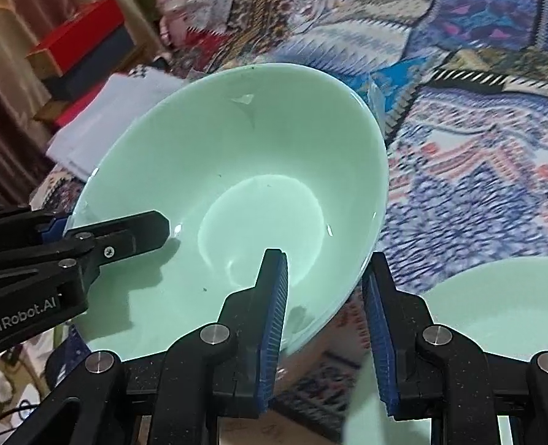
Work out whether the spot at 24,3 or the spot at 297,436 is the more distant one.
The spot at 24,3
Work out whether the spot at 11,166 or the spot at 397,300 is the more distant one.
The spot at 11,166
Work out whether the spot at 521,388 or the spot at 142,236 is the more distant one.
The spot at 142,236
What distance is the spot at 140,249 from the camera at?
About 17.2 cm
